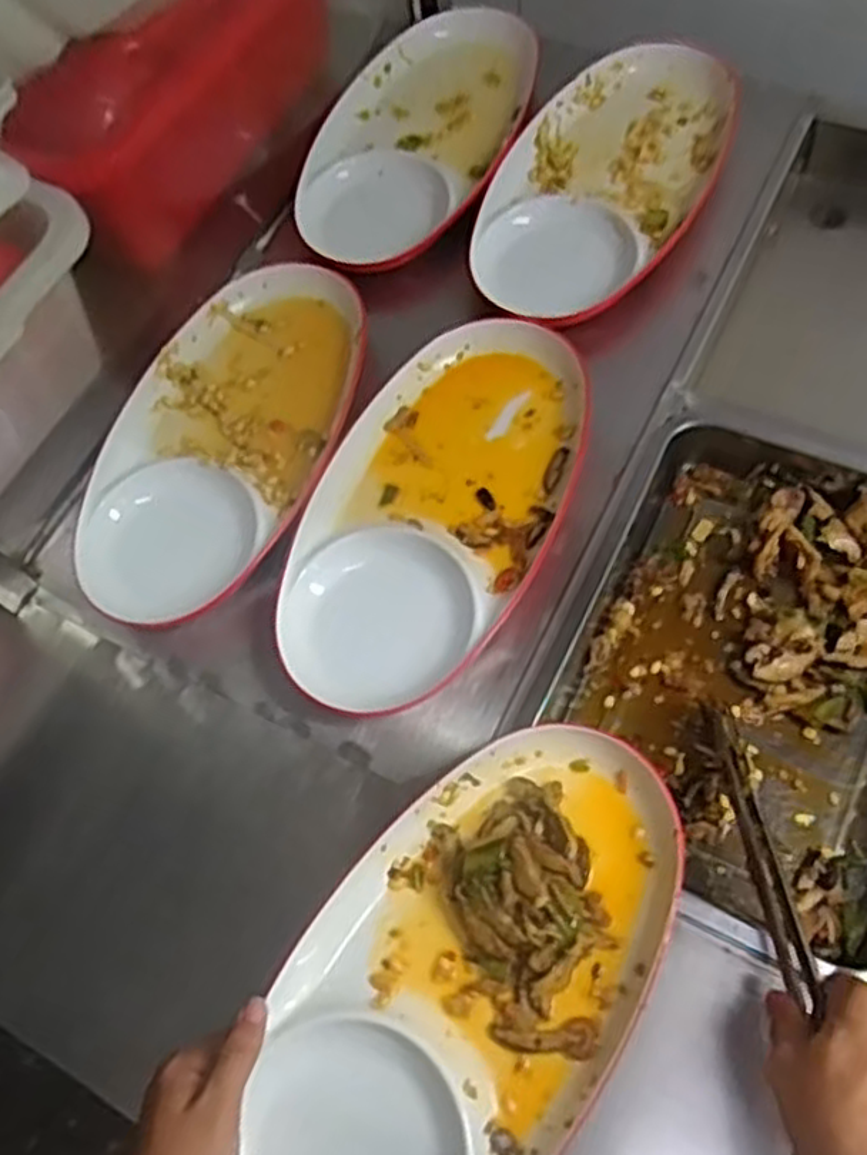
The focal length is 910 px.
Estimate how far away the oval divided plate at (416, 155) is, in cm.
88.5
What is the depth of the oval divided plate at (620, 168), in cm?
82.8
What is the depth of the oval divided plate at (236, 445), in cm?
74.3
